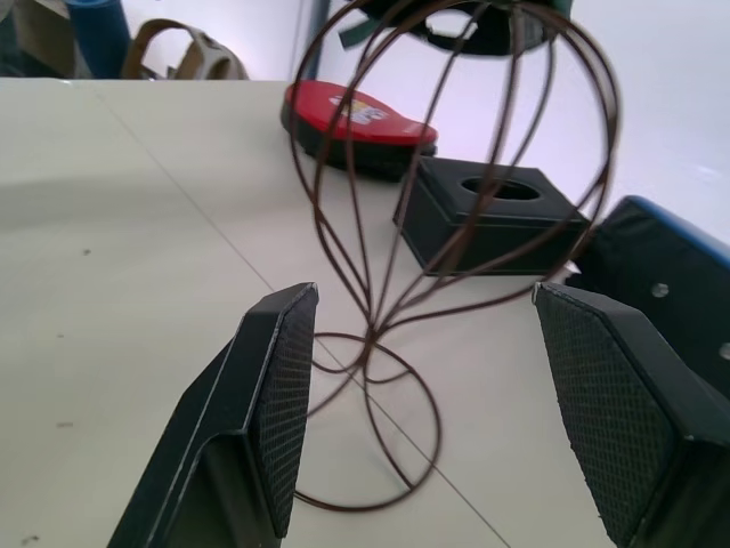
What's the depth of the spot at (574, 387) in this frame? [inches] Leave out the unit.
3.3
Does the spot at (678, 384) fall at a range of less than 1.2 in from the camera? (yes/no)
No
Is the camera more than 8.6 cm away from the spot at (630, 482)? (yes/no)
No
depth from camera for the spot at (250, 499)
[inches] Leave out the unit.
2.5
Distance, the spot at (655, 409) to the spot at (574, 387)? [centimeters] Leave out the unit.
2.3
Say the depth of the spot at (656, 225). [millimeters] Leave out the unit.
458
